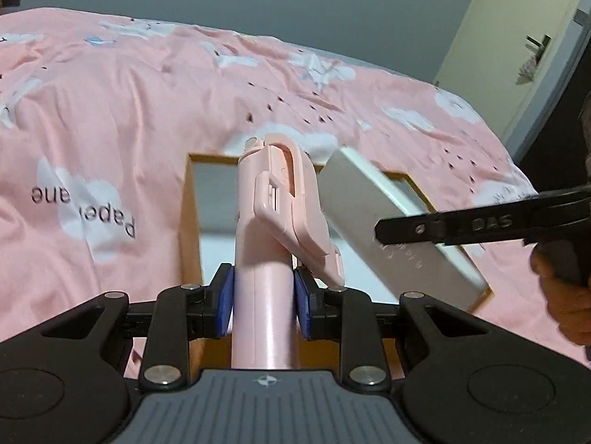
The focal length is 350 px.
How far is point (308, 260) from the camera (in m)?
0.133
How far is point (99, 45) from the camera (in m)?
0.662
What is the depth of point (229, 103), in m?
0.537
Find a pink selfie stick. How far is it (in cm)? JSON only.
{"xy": [281, 224], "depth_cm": 12.6}
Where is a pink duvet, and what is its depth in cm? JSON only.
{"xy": [39, 152], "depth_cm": 33.8}
